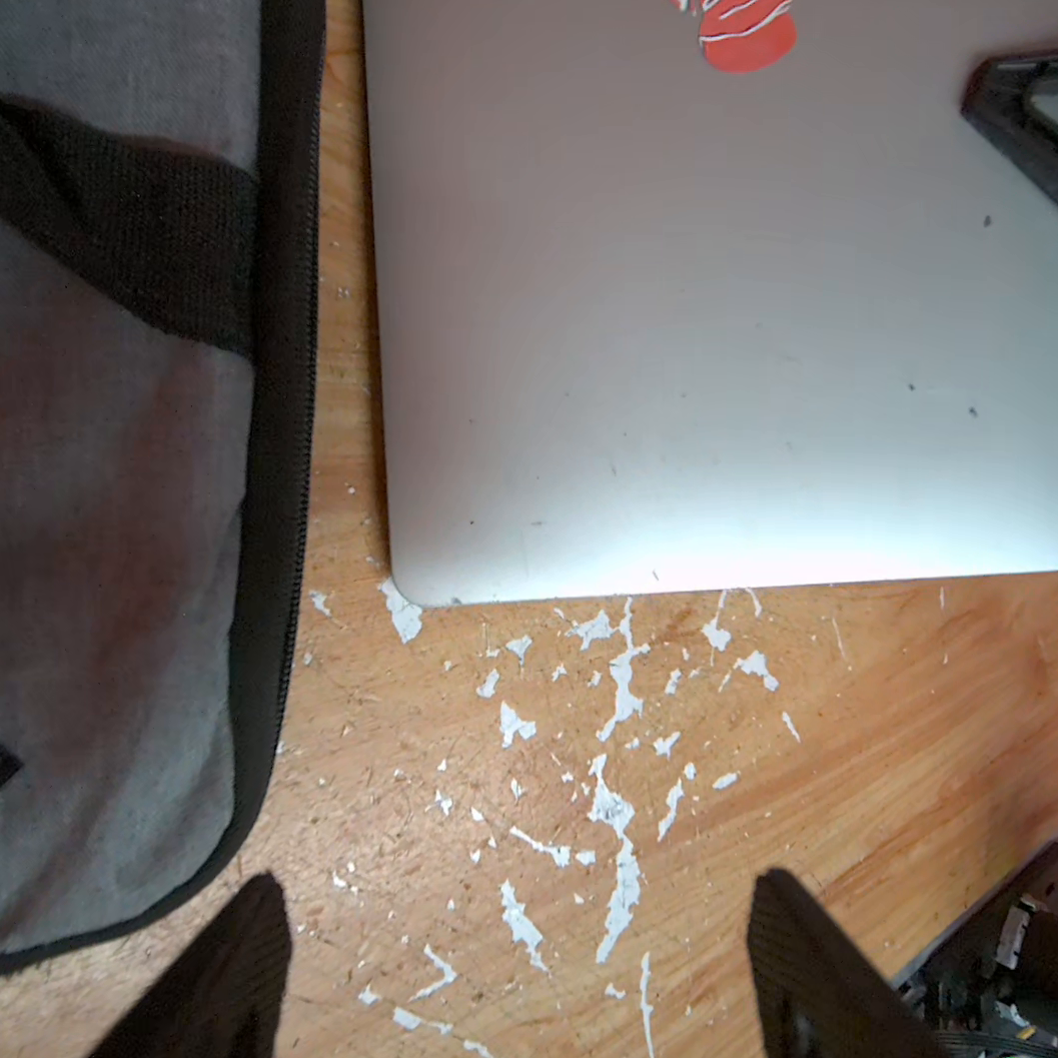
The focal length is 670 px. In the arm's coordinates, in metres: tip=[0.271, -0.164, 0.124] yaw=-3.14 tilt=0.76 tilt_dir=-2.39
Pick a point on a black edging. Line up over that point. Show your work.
Black edging: at (285, 79)
Going straight down, the gripper lands at: (285, 733)
Offset right in the image ≈ -0.012 m
Offset up in the image ≈ 0.143 m
Image right, in the arm's axes = (cos(yaw), sin(yaw)) = (cos(-3.14), sin(-3.14)) = (-1.000, -0.002)
Image up, in the arm's axes = (-sin(yaw), cos(yaw)) = (0.002, -1.000)
Move = offset right × image right + offset up × image up = -0.012 × (-1.000, -0.002) + 0.143 × (0.002, -1.000) = (0.012, -0.143) m
Target = tip + move = (0.271, -0.164) + (0.012, -0.143) = (0.283, -0.307) m
Length of the move = √(0.012² + (-0.143)²) = 0.144 m
Lined up before moving (within 0.02 m)? 0.144 ≥ 0.02, so no
